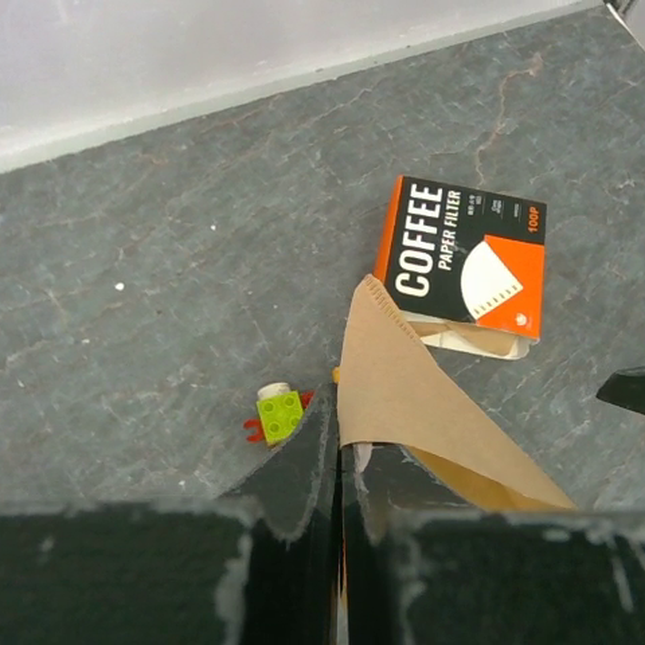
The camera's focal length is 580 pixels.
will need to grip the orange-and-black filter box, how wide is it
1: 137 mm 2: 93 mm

1

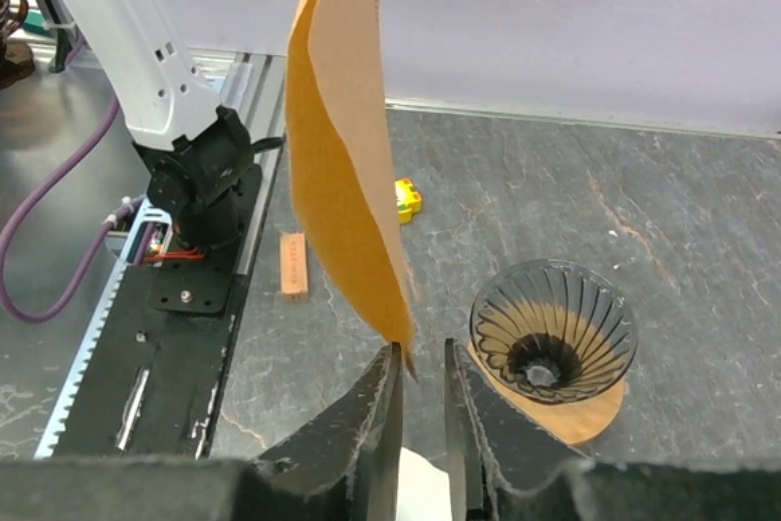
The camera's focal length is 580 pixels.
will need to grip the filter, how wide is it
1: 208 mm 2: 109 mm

2

